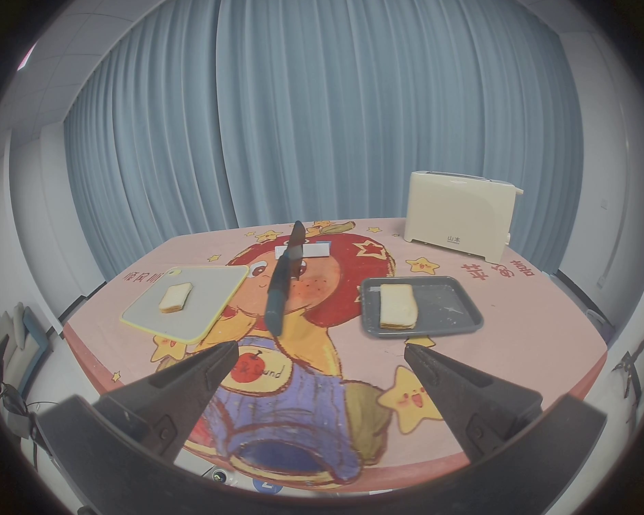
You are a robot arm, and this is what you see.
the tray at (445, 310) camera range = 21 centimetres
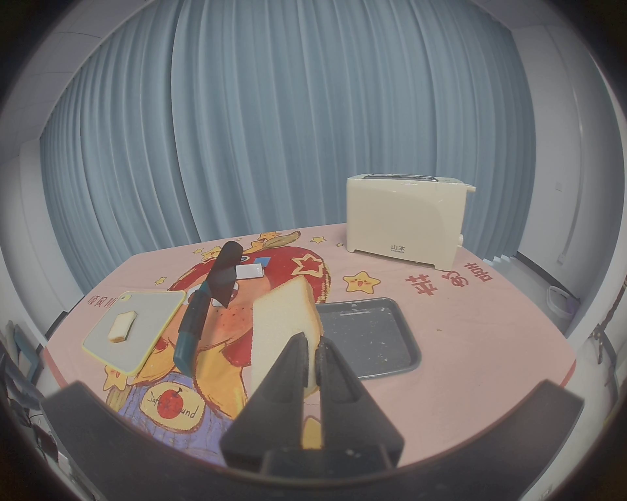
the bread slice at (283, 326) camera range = 10 centimetres
